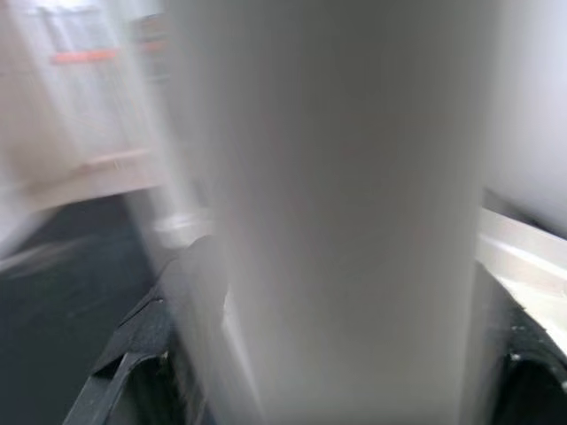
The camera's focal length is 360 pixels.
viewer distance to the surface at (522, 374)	6 cm.
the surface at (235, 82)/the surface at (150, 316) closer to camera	The surface at (235, 82).
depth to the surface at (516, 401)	7 cm.
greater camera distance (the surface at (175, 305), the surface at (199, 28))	The surface at (175, 305).
